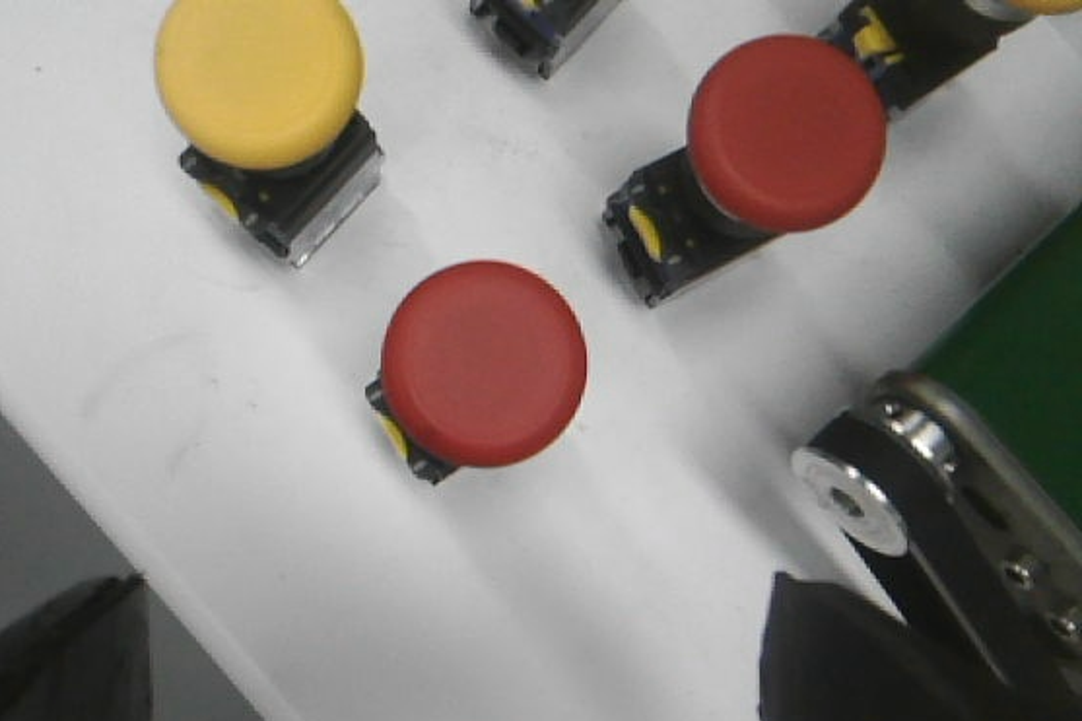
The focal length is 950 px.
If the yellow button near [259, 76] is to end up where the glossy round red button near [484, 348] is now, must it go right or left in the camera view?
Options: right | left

right

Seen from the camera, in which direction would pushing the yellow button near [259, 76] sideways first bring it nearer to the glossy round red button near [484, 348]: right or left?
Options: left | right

right

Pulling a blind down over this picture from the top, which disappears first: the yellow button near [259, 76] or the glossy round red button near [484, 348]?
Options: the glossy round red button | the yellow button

the yellow button

